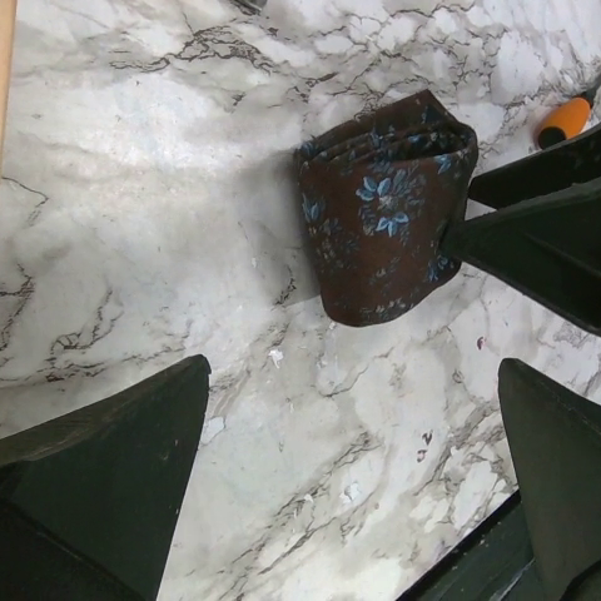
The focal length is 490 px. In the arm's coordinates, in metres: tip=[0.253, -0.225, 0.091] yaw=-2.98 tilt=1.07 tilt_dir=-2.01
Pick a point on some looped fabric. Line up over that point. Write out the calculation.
Looped fabric: pixel (383, 178)
Spot straight below the gripper: (220, 343)
Gap right in the picture ≈ 0.036 m
Gap up in the picture ≈ 0.065 m
Picture right, in the arm's axes = (cos(yaw), sin(yaw)) = (cos(-2.98), sin(-2.98)) = (-0.987, -0.161)
Picture up, in the arm's axes = (-sin(yaw), cos(yaw)) = (0.161, -0.987)
Move = gap right × picture right + gap up × picture up = 0.036 × (-0.987, -0.161) + 0.065 × (0.161, -0.987) = (-0.025, -0.070) m
Target = tip + move = (0.253, -0.225) + (-0.025, -0.070) = (0.228, -0.295) m
Length of the move = √((-0.025)² + (-0.070)²) = 0.074 m
Lined up already (within 0.02 m)? 0.074 ≥ 0.02, so no
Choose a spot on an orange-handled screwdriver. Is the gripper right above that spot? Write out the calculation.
Orange-handled screwdriver: pixel (564, 124)
Spot straight below the gripper: (220, 343)
Gap right in the picture ≈ 0.271 m
Gap up in the picture ≈ 0.143 m
Picture right, in the arm's axes = (cos(yaw), sin(yaw)) = (cos(-2.98), sin(-2.98)) = (-0.987, -0.161)
Picture up, in the arm's axes = (-sin(yaw), cos(yaw)) = (0.161, -0.987)
Move = gap right × picture right + gap up × picture up = 0.271 × (-0.987, -0.161) + 0.143 × (0.161, -0.987) = (-0.244, -0.185) m
Target = tip + move = (0.253, -0.225) + (-0.244, -0.185) = (0.009, -0.410) m
Length of the move = √((-0.244)² + (-0.185)²) = 0.306 m
Lined up (within 0.02 m)? 0.306 ≥ 0.02, so no
